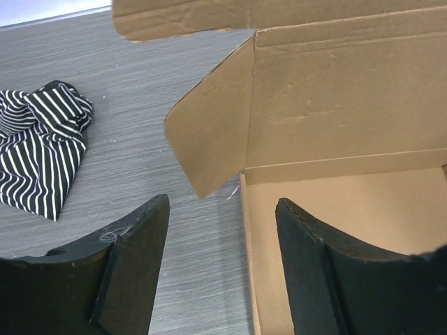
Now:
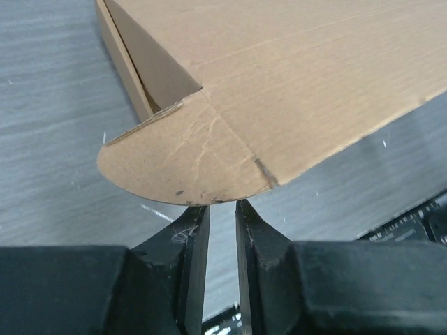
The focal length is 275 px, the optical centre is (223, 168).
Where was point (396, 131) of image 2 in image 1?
out of view
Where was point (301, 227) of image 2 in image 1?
out of view
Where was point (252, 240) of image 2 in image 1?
on the gripper
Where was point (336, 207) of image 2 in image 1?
out of view
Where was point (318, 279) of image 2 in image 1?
on the gripper
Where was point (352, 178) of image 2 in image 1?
out of view
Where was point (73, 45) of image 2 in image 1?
[223, 256]
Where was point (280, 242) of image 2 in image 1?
on the gripper
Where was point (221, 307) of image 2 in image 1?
out of view
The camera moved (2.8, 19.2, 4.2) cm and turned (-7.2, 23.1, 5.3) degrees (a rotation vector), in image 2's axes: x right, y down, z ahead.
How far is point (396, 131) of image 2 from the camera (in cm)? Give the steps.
Same point in image 1: out of view, so can't triangulate
Depth by eye ≈ 39.0 cm
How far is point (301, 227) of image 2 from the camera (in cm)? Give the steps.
Same point in image 1: out of view, so can't triangulate
Depth by eye ≈ 31.6 cm
